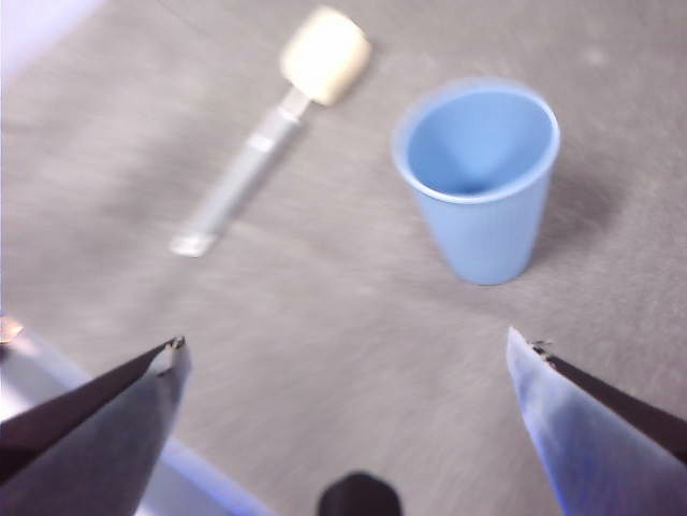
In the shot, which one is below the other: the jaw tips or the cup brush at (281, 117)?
the jaw tips
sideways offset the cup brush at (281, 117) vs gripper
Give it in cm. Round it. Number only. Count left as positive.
7
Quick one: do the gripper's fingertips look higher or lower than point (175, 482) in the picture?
higher
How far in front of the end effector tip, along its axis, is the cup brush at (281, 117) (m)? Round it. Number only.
0.37
